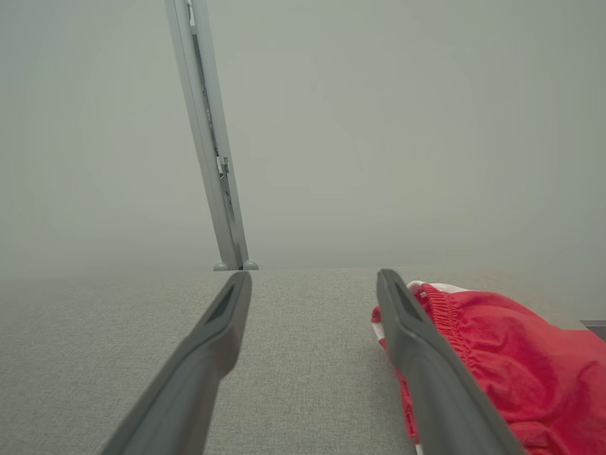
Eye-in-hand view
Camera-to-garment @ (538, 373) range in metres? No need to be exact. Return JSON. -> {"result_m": 0.20}
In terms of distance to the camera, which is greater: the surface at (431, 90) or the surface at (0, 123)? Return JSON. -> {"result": "surface at (0, 123)"}
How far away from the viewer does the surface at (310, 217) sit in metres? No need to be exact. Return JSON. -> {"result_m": 0.72}
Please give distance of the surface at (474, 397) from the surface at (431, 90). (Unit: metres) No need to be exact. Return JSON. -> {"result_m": 0.65}
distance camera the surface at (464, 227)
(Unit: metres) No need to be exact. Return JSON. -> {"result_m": 0.68}
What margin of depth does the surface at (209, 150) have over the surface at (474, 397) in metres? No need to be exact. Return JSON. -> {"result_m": 0.62}
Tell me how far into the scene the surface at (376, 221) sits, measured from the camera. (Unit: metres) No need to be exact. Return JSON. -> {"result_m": 0.70}
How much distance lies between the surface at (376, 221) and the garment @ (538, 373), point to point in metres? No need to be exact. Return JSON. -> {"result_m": 0.51}
